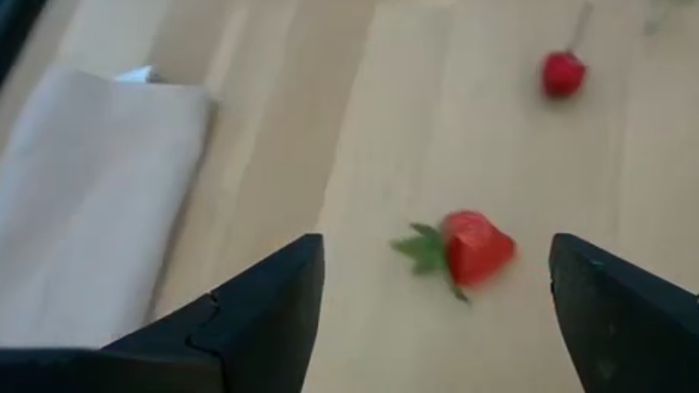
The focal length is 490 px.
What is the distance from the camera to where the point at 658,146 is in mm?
221

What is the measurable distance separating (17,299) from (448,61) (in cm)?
25.6

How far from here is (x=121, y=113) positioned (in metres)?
0.292

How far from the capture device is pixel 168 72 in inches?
12.37

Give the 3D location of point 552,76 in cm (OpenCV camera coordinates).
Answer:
(10.0, -5.9, 23.2)

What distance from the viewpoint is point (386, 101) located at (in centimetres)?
26.8

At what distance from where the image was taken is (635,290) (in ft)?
0.237

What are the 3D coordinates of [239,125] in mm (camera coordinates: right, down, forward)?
(-62, -41, 287)

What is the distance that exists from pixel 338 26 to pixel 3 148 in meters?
0.223

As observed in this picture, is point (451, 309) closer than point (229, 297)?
No

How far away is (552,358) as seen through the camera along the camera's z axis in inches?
8.14

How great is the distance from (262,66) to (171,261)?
0.401 feet

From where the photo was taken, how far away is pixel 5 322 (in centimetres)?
26.7

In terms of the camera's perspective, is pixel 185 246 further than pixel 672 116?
Yes

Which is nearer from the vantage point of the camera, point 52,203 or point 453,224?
point 453,224

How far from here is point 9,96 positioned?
1.117ft

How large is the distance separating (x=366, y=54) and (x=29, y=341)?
22.7 cm

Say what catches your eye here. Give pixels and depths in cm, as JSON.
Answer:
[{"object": "red strawberry", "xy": [465, 249], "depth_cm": 20.8}]
